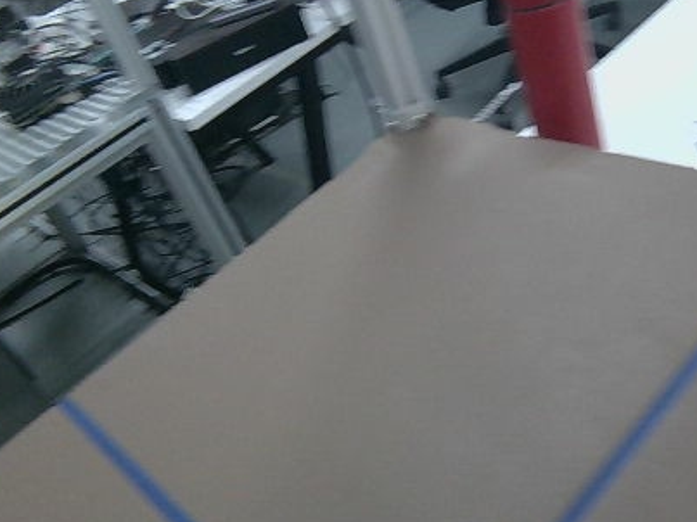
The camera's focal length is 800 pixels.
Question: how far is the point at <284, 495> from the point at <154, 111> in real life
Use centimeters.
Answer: 103

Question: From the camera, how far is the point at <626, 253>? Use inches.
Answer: 21

